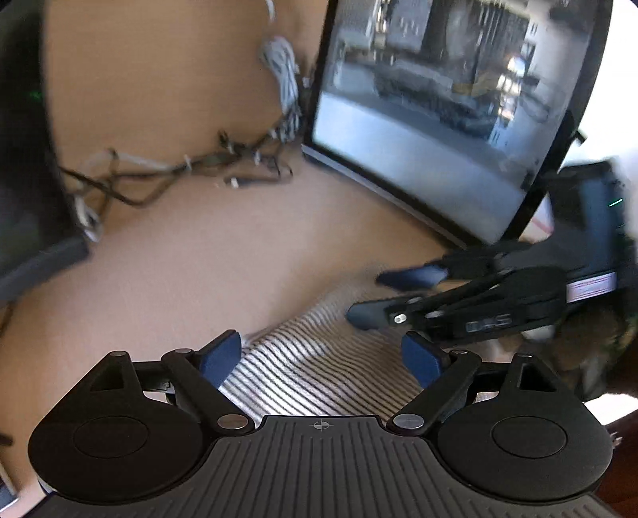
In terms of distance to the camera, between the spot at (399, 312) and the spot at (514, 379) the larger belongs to the spot at (399, 312).
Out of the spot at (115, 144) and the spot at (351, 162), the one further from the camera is the spot at (351, 162).
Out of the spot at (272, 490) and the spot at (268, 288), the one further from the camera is the spot at (268, 288).
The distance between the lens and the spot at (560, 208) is 14.8 centimeters.
